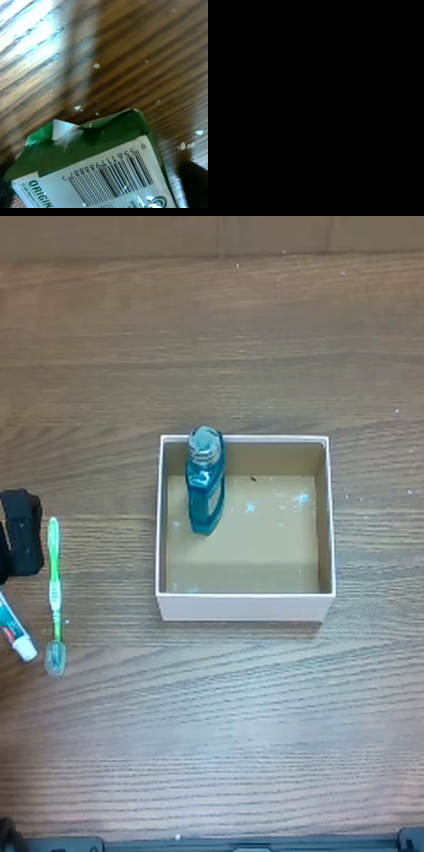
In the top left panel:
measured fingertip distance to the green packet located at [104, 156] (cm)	4.0
